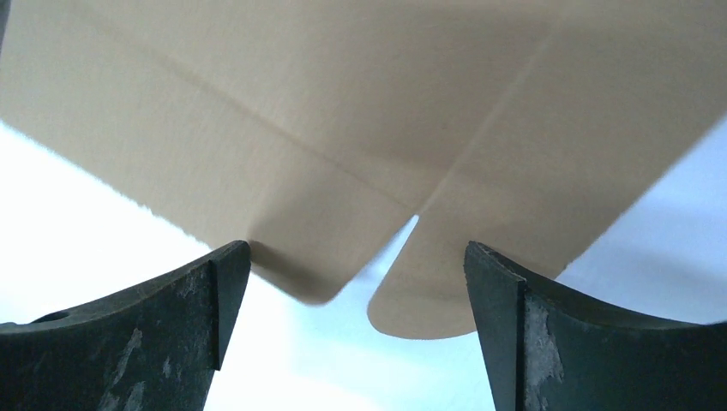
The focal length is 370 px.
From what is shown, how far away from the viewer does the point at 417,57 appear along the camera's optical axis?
0.13 m

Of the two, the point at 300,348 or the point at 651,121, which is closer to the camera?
the point at 651,121

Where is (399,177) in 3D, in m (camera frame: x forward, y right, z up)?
(0.143, 0.011, 0.010)

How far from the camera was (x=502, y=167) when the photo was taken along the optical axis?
0.442 ft

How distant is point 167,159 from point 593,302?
0.526 ft

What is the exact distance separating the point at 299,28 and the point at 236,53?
2.6 centimetres

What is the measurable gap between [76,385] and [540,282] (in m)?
0.10

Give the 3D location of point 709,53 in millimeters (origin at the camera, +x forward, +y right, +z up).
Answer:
(114, 105, 46)

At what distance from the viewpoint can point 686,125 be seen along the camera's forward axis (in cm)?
12.2

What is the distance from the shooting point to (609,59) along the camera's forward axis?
0.12m

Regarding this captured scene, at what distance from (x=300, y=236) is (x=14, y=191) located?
144 mm

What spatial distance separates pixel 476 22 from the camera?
0.12 metres

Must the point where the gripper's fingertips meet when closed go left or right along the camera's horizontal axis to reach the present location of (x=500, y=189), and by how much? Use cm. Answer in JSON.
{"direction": "right", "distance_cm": 5.4}

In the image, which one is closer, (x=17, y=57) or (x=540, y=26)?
(x=540, y=26)

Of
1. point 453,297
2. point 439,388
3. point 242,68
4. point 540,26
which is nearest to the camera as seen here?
point 540,26

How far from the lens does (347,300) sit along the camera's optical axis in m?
0.17

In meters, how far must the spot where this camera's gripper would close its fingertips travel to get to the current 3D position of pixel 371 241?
0.009

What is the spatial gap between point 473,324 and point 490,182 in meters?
0.07

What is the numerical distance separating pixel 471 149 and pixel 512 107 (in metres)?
0.02

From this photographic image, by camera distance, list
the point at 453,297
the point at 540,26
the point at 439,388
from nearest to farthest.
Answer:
the point at 540,26, the point at 453,297, the point at 439,388

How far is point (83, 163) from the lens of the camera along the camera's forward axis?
165 mm

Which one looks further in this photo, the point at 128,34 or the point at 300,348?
the point at 300,348

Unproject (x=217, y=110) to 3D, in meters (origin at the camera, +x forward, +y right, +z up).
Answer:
(0.146, -0.060, 0.037)

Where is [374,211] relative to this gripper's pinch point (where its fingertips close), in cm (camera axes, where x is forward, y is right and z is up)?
(0.1, 0.7, 1.6)

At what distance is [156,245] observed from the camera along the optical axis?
0.571ft

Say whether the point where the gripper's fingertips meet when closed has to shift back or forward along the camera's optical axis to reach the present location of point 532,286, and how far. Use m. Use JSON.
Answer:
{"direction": "back", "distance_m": 0.057}

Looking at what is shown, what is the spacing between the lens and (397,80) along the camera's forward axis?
5.16 inches
